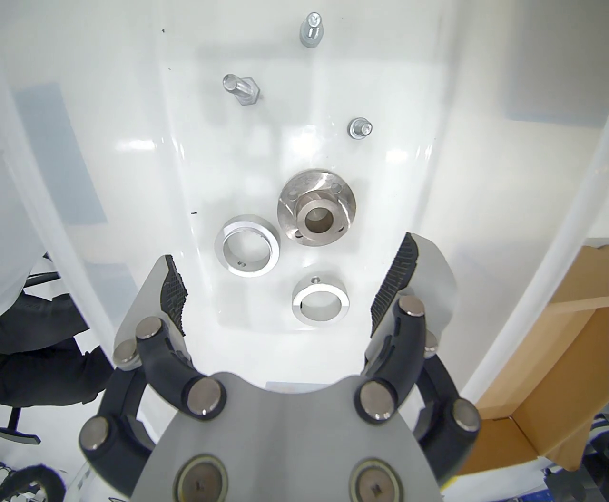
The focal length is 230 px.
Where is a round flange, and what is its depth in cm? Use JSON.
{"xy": [316, 206], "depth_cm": 14.8}
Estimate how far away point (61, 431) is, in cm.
188.8
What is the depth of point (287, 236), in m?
0.18
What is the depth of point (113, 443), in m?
0.06
